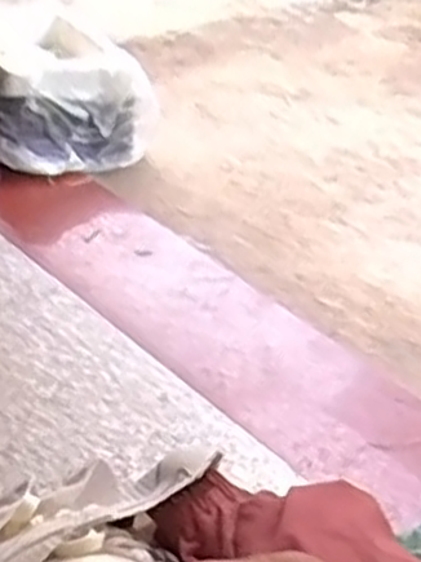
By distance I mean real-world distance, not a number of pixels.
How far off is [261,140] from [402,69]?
680mm

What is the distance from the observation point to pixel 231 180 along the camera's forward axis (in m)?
1.799

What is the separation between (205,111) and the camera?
204.9 centimetres

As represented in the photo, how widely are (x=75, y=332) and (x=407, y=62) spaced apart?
4.983 feet

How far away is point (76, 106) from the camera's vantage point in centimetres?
170.7

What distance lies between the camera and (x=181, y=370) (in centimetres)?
127.9

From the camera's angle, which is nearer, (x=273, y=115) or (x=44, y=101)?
(x=44, y=101)

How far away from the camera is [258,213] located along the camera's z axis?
5.577 feet

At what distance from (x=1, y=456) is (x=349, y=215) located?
0.871m

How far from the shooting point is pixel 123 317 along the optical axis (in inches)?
53.83

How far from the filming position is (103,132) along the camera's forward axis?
5.687 feet

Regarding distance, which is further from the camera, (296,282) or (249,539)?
(296,282)

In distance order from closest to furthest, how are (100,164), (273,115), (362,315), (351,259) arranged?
1. (362,315)
2. (351,259)
3. (100,164)
4. (273,115)

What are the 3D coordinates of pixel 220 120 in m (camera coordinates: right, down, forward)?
(0.020, -0.331, 2.025)

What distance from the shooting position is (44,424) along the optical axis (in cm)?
115.7

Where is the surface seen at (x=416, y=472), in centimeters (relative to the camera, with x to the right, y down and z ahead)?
(25.0, 23.0, 111.6)

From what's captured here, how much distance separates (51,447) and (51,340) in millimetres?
213

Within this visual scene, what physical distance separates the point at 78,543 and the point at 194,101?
167.7 centimetres

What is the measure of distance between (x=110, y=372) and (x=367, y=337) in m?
0.377

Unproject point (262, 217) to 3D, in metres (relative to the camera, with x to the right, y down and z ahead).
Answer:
(0.092, -0.109, 1.685)

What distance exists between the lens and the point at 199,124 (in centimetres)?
198.4

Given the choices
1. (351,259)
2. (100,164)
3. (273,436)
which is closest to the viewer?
(273,436)

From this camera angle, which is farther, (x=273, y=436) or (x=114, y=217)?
(x=114, y=217)
